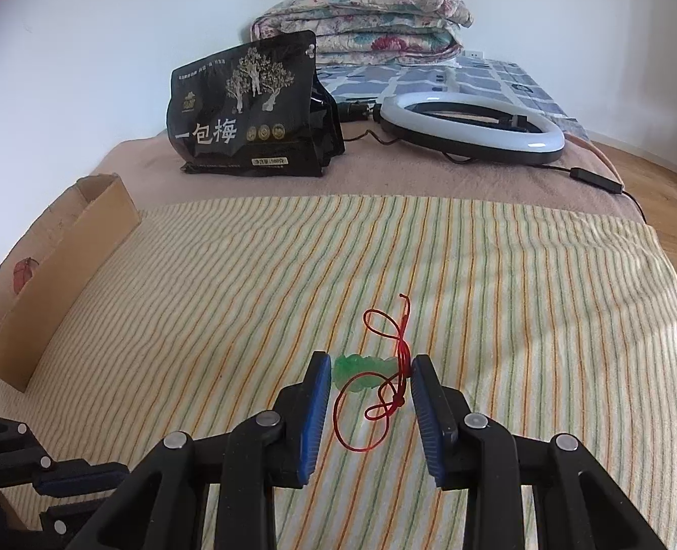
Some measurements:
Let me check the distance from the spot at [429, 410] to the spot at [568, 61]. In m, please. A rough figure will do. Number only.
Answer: 1.62
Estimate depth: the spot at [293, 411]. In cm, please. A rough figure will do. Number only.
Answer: 8
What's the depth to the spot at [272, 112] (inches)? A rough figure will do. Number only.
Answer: 11
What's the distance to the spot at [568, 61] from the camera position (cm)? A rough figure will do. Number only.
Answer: 86
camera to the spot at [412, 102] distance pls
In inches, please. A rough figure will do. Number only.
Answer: 16
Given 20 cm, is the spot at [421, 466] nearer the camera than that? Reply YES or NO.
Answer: YES
